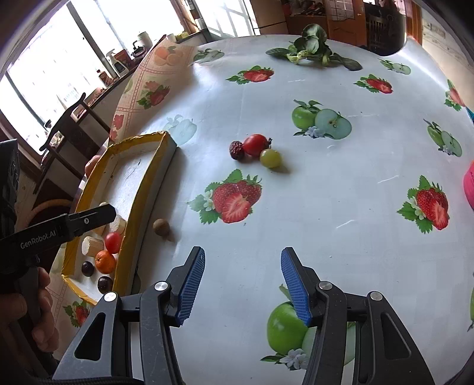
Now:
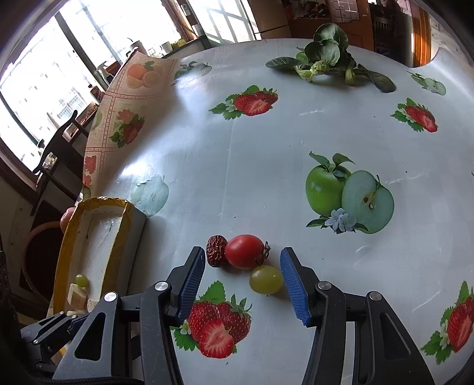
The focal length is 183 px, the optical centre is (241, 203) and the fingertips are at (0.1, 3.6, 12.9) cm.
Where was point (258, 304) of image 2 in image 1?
[265, 178]
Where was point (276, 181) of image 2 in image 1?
[273, 116]
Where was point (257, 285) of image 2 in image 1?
[264, 160]
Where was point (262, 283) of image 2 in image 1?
[267, 157]
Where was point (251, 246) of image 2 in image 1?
[260, 139]
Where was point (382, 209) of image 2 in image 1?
[342, 128]
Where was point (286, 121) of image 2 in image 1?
[279, 85]
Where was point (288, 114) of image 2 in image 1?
[280, 81]
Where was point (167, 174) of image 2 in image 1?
[195, 117]
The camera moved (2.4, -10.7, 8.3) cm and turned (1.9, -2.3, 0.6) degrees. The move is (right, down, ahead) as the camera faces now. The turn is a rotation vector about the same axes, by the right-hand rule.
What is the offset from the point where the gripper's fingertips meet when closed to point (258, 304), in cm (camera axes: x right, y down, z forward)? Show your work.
Same point in image 1: (265, 178)
Lens distortion: too large to triangulate
Depth by eye ~ 13.3 cm
Right of the camera ~ 1.3 cm
Down from the camera ~ 8.3 cm
Offset = (right, down, depth) - fingertips = (1.3, 8.3, 13.3) - (0.1, 3.6, 12.9) = (1.2, 4.7, 0.4) cm
Is that point where the fingertips would close? no
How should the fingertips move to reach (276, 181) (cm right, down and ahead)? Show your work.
Same point in image 1: (273, 116)
Lens distortion: too large to triangulate
Depth by eye ~ 17.3 cm
Right of the camera ~ 3.4 cm
Down from the camera ~ -2.2 cm
Offset = (right, down, depth) - fingertips = (3.4, -2.2, 17.3) - (0.1, 3.6, 12.9) = (3.3, -5.8, 4.4) cm
Is that point where the fingertips would close? no
